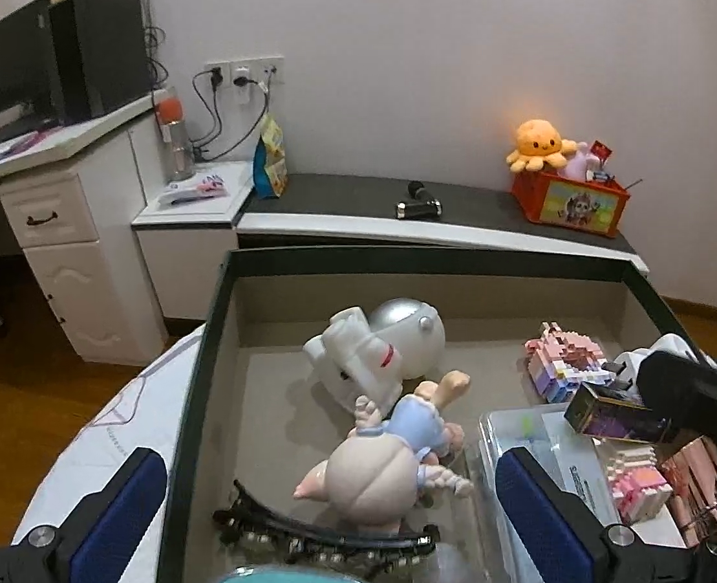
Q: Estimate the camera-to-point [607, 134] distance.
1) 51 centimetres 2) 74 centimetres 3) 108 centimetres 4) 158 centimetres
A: 3) 108 centimetres
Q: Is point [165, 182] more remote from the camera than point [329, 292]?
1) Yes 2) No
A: 1) Yes
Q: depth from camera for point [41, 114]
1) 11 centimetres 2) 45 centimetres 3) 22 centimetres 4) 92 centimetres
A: 4) 92 centimetres
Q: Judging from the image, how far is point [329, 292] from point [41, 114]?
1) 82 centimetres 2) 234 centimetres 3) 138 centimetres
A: 3) 138 centimetres
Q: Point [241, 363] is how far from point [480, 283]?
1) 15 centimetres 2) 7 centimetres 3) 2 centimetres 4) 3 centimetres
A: 1) 15 centimetres
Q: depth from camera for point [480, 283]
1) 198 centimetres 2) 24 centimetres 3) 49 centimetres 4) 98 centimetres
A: 2) 24 centimetres
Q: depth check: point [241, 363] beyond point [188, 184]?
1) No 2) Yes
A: 1) No
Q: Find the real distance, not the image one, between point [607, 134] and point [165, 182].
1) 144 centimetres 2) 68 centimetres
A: 1) 144 centimetres
